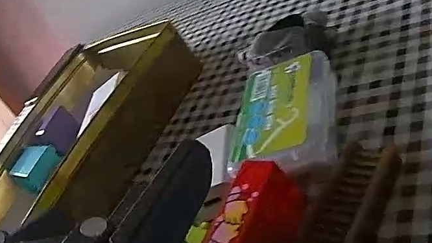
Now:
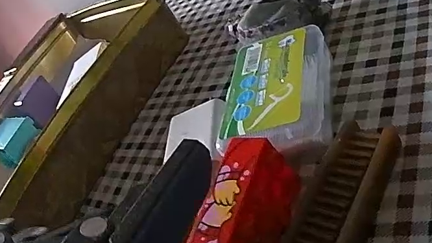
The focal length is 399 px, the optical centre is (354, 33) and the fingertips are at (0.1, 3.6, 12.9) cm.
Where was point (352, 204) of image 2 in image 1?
[354, 220]
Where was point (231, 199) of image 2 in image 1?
[239, 219]
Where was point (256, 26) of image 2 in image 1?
[264, 54]
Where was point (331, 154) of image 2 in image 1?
[335, 174]
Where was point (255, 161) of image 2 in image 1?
[263, 182]
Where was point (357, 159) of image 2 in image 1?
[359, 178]
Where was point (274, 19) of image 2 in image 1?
[280, 46]
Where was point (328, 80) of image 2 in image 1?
[333, 103]
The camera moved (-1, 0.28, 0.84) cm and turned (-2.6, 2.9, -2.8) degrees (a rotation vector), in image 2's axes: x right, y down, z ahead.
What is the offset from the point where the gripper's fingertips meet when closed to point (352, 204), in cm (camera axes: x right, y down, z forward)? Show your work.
Match in image 1: (354, 220)
Lens distortion: significant, but it mostly cancels in the depth
Without the rotation = (354, 220) rotated by (2.6, -2.9, 2.8) degrees = (325, 198)
Disparity in x = 325 − 352 = -27 px
Pixels from centre = 325 − 354 = -29 px
Depth = (focal length × move right − pixels from centre × move ahead) ÷ disparity = (399 × (-1) − (-29) × 0.84) ÷ (-27) = (-399 − (-24.36)) ÷ (-27) = -374.64 ÷ (-27) = 13.9 cm
Right of the camera ≈ -0.1 cm
Down from the camera ≈ 6.4 cm
Offset = (right, down, depth) − fingertips = (-0.1, 6.4, 13.9) − (0.1, 3.6, 12.9) = (-0.2, 2.8, 1.0) cm
Would closing now pinch that exact spot? no
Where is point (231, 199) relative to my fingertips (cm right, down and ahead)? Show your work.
Match in image 1: (239, 219)
Lens distortion: too large to triangulate
Depth ≈ 13.2 cm
Right of the camera ≈ -4.5 cm
Down from the camera ≈ 6.1 cm
Offset = (right, down, depth) − fingertips = (-4.5, 6.1, 13.2) − (0.1, 3.6, 12.9) = (-4.6, 2.5, 0.3) cm
Would closing now pinch that exact spot? no
